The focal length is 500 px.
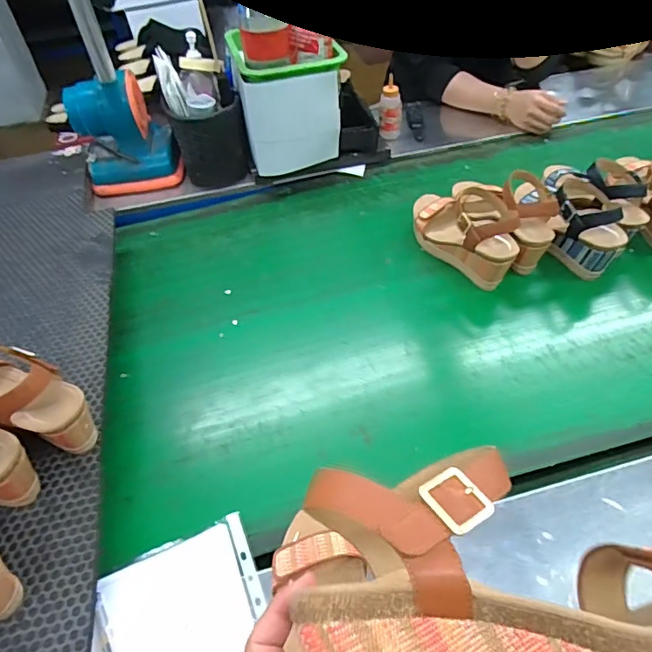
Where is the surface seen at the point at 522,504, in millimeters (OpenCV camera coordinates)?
(226, 206, 574)

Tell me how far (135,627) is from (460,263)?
684 millimetres

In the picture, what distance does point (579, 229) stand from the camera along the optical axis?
0.782 meters

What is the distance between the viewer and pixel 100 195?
105.4cm

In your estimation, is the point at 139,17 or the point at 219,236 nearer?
the point at 219,236

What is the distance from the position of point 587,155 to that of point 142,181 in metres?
0.963

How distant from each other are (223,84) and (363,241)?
43.7 centimetres

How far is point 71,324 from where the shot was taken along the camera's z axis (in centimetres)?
73.5

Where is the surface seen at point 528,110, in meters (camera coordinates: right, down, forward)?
(0.465, -0.496, 1.146)

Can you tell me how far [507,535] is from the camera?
0.546m

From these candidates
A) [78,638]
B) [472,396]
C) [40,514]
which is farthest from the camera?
[472,396]

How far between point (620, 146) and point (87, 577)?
124.1 centimetres

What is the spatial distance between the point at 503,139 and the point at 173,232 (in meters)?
0.804

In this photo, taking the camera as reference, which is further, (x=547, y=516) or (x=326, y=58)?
(x=326, y=58)

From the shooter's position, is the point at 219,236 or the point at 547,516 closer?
the point at 547,516

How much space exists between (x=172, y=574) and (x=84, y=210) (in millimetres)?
703

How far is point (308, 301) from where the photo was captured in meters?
0.859

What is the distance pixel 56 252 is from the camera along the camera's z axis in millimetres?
863

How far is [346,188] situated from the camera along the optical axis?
1060mm

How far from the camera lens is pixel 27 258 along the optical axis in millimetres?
855

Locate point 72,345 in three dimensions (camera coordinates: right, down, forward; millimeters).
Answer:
(-359, 28, 705)

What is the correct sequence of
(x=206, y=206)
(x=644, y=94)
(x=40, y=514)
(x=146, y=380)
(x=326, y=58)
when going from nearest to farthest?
(x=40, y=514) < (x=146, y=380) < (x=326, y=58) < (x=206, y=206) < (x=644, y=94)

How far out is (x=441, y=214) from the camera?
867 millimetres
